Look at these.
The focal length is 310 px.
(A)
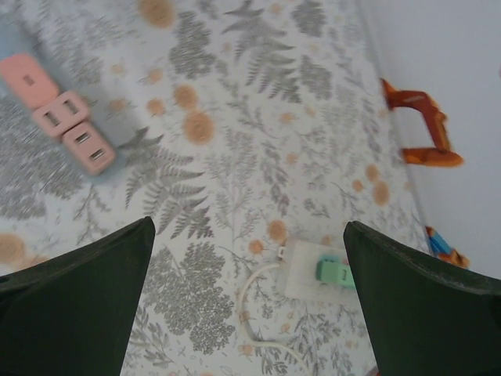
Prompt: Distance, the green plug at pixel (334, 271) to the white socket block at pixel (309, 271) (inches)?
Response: 1.6

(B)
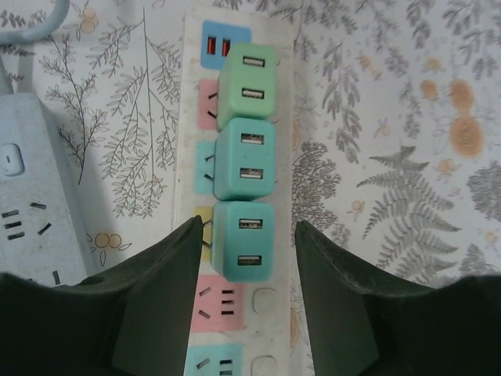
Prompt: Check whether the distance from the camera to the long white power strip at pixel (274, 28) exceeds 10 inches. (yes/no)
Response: No.

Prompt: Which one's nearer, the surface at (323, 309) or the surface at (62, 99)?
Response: surface at (323, 309)

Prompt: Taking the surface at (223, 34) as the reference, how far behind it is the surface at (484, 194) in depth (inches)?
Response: 3.2

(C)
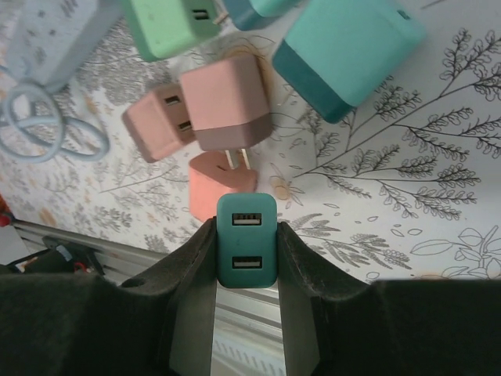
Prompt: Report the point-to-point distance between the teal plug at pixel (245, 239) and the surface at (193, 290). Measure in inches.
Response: 2.4

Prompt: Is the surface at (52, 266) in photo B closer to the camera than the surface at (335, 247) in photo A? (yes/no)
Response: Yes.

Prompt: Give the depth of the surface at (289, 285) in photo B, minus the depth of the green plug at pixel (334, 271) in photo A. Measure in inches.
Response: -7.6

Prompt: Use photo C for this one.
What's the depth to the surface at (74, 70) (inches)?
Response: 10.3

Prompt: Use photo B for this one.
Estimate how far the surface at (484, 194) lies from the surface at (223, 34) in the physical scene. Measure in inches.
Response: 11.0

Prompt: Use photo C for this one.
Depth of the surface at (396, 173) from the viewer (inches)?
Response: 5.9

